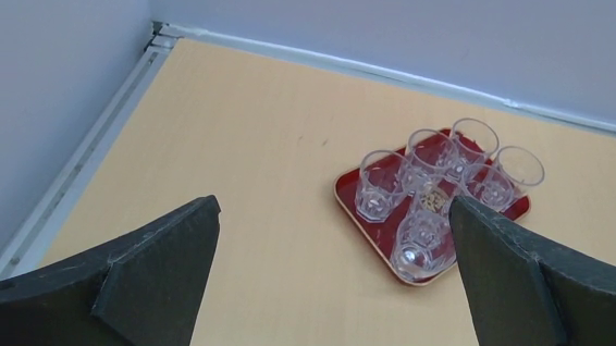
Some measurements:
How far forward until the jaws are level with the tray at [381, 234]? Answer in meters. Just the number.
0.161
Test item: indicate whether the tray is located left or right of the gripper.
right
